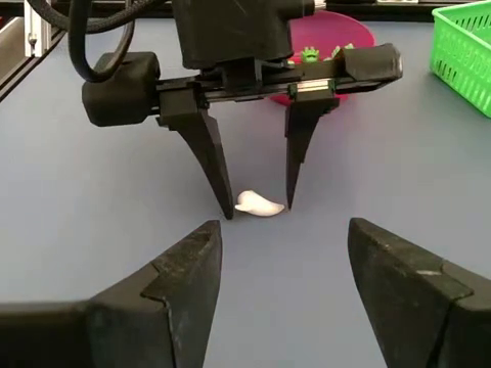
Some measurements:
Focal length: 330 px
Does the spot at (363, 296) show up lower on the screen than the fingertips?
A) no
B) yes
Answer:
B
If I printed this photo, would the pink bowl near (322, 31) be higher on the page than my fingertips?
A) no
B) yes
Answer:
B
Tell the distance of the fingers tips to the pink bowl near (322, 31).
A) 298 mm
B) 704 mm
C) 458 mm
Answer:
A
